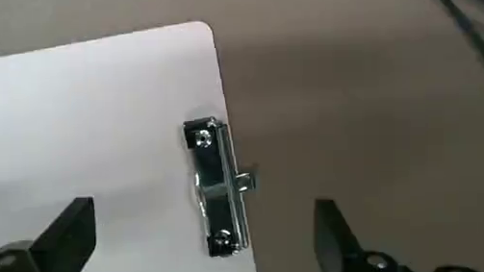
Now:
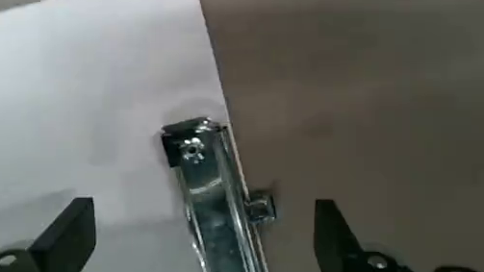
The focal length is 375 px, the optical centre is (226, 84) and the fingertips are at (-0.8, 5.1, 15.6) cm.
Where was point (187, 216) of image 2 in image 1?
[196, 182]
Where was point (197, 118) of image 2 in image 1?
[208, 117]
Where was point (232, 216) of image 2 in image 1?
[226, 185]
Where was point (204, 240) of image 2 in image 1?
[206, 201]
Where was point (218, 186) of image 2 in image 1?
[219, 164]
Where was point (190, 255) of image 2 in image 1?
[195, 211]
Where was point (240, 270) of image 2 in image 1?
[229, 224]
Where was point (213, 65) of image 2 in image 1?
[219, 84]
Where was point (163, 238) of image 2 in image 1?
[174, 198]
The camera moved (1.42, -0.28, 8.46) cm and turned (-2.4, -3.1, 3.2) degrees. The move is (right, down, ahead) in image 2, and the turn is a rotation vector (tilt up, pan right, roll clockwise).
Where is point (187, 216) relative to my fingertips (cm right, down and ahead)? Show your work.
Match in image 1: (196, 182)
Lens distortion: small
Corrected for the turn = (196, 182) rotated by (2.4, 3.1, -3.2) degrees = (222, 166)
Parallax in y = 166 - 216 = -50 px
Pixels from centre = 166 - 84 = 82 px
Depth = (focal length * move down - pixels from centre * move ahead) / parallax = (375 * (-0.28) - 82 * 8.46) / (-50) = (-105 - 693.72) / (-50) = -798.72 / (-50) = 16.0 cm
Right of the camera = (x - centre x) * depth / focal length = (187 - 226) * 16.0 / 375 = -1.7 cm
Down from the camera = (y - centre y) * depth / focal length = (216 - 84) * 16.0 / 375 = 5.6 cm
Offset = (right, down, depth) - fingertips = (-1.7, 5.6, 16.0) - (-0.8, 5.1, 15.6) = (-0.9, 0.5, 0.4) cm
Between the fingers? yes
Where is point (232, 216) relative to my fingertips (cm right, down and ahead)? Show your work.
Match in image 1: (226, 185)
Lens distortion: small
Corrected for the turn = (226, 185) rotated by (2.4, 3.1, -3.2) degrees = (251, 168)
Parallax in y = 168 - 216 = -48 px
Pixels from centre = 168 - 84 = 84 px
Depth = (focal length * move down - pixels from centre * move ahead) / parallax = (375 * (-0.28) - 84 * 8.46) / (-48) = (-105 - 710.64) / (-48) = -815.64 / (-48) = 17.0 cm
Right of the camera = (x - centre x) * depth / focal length = (232 - 226) * 17.0 / 375 = 0.3 cm
Down from the camera = (y - centre y) * depth / focal length = (216 - 84) * 17.0 / 375 = 6.0 cm
Offset = (right, down, depth) - fingertips = (0.3, 6.0, 17.0) - (-0.8, 5.1, 15.6) = (1.1, 0.9, 1.4) cm
Between the fingers? maybe
